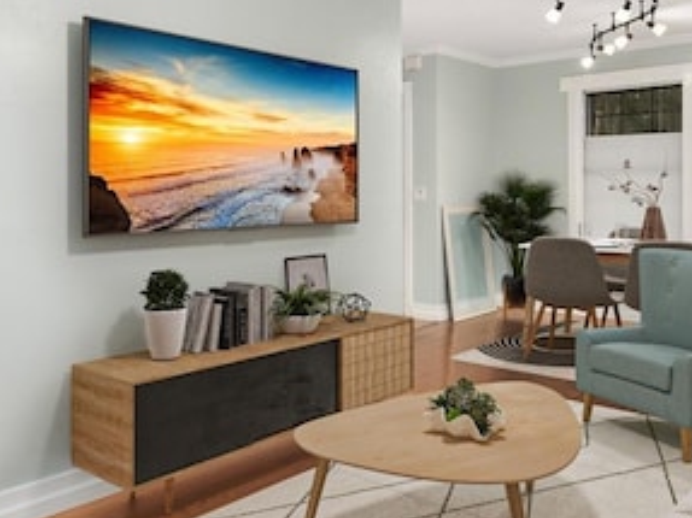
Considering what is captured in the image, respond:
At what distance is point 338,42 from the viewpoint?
13.4 ft

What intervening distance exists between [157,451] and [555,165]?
5.52m

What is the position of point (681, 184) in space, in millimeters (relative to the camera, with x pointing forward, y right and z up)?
(6639, 2925, 669)

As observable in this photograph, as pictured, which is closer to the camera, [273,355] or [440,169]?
[273,355]

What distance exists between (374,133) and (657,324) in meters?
1.81

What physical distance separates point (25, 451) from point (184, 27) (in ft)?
6.17

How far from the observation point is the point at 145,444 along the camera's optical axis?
2.79m

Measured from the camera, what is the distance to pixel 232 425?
3.11 m

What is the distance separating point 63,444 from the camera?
3017 mm

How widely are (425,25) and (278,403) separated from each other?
12.6 ft

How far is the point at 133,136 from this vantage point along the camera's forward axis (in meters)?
3.07

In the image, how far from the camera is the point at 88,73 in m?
2.87

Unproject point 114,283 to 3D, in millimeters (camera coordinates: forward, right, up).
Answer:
(3155, -976, -96)

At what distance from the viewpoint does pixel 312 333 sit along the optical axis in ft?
11.7

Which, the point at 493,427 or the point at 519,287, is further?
the point at 519,287

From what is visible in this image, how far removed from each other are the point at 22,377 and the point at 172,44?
1482 mm

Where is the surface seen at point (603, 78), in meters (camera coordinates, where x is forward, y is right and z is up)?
(6.93, 2.38, 1.69)

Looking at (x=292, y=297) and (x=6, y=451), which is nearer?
(x=6, y=451)

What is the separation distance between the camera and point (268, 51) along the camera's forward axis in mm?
3654

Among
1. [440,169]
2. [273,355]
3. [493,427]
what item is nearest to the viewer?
[493,427]

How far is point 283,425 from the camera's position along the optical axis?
10.9ft

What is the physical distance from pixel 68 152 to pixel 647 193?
545 cm

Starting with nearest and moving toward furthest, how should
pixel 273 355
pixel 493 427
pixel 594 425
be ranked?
pixel 493 427, pixel 273 355, pixel 594 425
